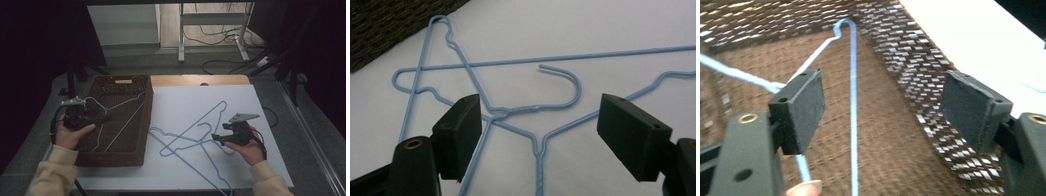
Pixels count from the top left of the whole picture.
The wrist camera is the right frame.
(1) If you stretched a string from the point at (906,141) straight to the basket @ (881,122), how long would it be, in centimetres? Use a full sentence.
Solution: A straight line from the point at (906,141) to the basket @ (881,122) would be 4.7 centimetres long.
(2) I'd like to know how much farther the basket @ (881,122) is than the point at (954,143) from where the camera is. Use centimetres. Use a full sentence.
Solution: The basket @ (881,122) is farther from the camera than the point at (954,143) by 3.8 centimetres.
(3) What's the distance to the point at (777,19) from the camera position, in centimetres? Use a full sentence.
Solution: From the lens, the point at (777,19) is about 28.8 centimetres away.
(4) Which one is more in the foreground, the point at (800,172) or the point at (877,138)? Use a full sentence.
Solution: Between the point at (800,172) and the point at (877,138), the one closer to the camera is the point at (800,172).
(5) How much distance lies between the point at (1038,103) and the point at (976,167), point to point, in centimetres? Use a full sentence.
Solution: The distance separating the point at (1038,103) and the point at (976,167) is roughly 29.9 centimetres.
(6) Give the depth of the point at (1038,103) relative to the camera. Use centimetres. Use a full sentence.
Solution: From the lens, the point at (1038,103) is about 38.3 centimetres away.
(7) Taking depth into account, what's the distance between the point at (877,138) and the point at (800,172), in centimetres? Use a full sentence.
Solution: The straight-line distance between the point at (877,138) and the point at (800,172) is 10.9 centimetres.
